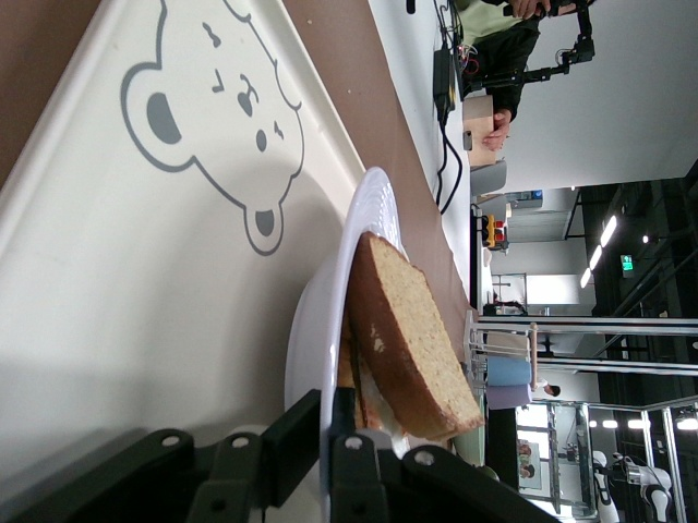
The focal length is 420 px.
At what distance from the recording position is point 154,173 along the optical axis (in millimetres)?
141

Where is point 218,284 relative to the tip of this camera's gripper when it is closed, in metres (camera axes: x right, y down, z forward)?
(-0.044, -0.055, 0.006)

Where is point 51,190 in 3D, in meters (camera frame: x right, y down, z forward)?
(-0.078, -0.020, 0.109)

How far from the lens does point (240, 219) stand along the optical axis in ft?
0.61

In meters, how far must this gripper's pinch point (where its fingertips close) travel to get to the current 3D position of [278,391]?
0.05

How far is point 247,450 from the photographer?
4.34 inches

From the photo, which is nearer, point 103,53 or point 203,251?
point 103,53

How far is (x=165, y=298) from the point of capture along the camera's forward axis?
14.3 centimetres

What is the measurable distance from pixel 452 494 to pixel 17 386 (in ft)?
0.34

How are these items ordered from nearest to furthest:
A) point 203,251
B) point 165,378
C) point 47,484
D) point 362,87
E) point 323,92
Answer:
1. point 47,484
2. point 165,378
3. point 203,251
4. point 323,92
5. point 362,87

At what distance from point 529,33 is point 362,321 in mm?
1759

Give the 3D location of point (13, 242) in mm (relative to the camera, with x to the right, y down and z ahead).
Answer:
(-81, -6, 100)

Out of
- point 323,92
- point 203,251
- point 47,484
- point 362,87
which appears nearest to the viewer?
point 47,484

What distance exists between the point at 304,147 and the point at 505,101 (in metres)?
1.46

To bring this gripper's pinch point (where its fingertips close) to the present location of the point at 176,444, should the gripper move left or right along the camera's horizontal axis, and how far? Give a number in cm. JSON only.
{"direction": "left", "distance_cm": 3.6}

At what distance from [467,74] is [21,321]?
1411 mm

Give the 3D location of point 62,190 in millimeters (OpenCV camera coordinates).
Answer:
(-77, -20, 111)

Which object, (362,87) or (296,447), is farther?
(362,87)

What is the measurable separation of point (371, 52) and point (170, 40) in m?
0.27

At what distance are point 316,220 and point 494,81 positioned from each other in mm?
1284

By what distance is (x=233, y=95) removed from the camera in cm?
18.5

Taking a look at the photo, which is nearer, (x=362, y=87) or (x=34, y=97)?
(x=34, y=97)

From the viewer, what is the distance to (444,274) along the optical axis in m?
0.80

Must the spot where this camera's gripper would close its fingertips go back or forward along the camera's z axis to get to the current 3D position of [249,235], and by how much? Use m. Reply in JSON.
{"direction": "forward", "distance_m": 0.028}

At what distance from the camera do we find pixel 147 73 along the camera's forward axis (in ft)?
0.46

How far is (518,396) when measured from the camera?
1080 millimetres

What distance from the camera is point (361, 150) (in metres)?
0.35
